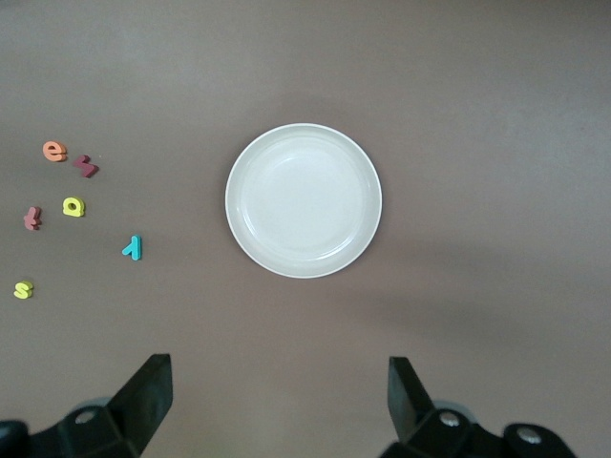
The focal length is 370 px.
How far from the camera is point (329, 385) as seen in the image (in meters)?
0.55

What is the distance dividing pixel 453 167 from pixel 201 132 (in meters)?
0.33

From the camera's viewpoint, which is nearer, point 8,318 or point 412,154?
point 412,154

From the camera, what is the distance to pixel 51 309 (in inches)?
21.47

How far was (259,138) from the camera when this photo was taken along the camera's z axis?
0.45 m

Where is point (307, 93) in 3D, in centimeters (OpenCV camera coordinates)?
(0.0, -17.2, 46.0)

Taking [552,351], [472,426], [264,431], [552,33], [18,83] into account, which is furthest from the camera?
[264,431]

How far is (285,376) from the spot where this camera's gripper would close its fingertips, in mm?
419

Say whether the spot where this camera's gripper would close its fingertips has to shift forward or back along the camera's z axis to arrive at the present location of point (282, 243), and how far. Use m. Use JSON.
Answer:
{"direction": "forward", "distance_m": 0.337}

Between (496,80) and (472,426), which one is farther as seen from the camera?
(496,80)

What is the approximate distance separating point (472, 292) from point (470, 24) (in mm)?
341

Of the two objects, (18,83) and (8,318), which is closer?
(18,83)

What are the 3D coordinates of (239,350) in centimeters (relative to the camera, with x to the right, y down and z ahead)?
(-10.2, 17.8, 54.6)

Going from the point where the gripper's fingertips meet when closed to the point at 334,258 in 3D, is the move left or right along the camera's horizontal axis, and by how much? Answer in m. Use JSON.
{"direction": "right", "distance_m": 0.046}

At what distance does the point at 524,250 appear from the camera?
1.618 ft

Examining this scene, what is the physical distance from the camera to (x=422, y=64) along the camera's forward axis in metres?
0.45

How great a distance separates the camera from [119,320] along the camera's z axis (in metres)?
0.54

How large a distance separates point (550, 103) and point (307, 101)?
0.982 ft

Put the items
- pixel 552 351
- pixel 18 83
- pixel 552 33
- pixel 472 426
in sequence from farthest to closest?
pixel 552 351 → pixel 18 83 → pixel 552 33 → pixel 472 426

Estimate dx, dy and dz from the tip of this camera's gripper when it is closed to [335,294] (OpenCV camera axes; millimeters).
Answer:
(50, 30, 355)

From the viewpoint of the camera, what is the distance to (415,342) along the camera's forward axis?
0.53 m

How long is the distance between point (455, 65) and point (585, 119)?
17.7 centimetres

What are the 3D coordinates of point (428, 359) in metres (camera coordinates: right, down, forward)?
(0.174, 0.187, 0.533)

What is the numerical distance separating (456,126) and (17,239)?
24.43 inches

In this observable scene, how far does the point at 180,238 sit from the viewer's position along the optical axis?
1.675ft

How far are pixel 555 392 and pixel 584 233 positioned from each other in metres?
0.24

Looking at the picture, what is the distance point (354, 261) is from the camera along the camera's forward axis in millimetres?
507
